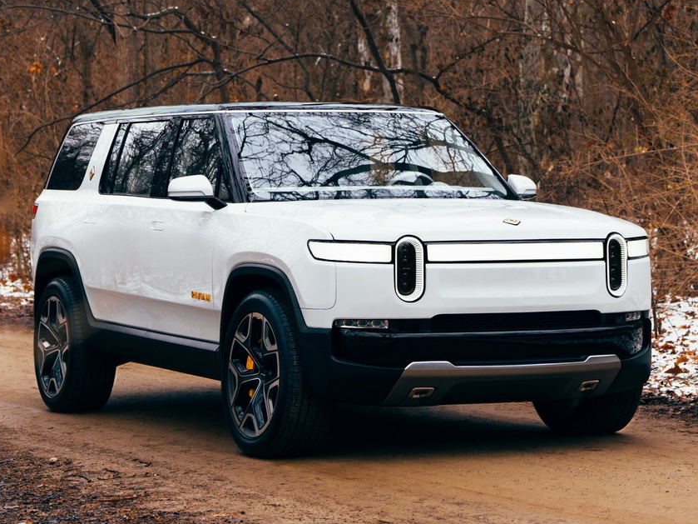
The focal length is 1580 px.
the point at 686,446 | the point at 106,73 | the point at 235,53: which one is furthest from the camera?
the point at 106,73

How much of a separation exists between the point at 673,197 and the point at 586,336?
18.2 feet

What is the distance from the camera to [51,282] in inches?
426

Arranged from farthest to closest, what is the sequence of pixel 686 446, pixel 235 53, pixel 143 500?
pixel 235 53, pixel 686 446, pixel 143 500

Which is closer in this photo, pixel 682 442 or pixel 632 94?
pixel 682 442

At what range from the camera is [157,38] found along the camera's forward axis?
20.4m

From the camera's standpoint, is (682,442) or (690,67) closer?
(682,442)

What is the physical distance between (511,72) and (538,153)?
2.96ft

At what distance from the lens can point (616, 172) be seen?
49.7 feet

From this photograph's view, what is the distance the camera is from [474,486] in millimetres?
7670

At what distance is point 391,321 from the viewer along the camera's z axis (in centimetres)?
790

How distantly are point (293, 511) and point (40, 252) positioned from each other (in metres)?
4.49

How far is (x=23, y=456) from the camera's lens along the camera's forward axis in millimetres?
8805

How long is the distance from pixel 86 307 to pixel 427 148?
2.55m

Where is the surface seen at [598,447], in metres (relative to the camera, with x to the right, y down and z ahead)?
(1.38, 1.02, 8.79)

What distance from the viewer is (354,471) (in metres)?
8.12

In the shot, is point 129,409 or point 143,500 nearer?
point 143,500

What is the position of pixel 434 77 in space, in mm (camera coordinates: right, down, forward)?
(921, -1977, 16909)

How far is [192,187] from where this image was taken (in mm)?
8845

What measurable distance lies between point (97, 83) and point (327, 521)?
1695 cm

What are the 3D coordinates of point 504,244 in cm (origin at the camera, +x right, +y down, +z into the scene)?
(79, -9, 807)

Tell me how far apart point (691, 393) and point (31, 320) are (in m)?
9.44

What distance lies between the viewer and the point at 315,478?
7.90 meters
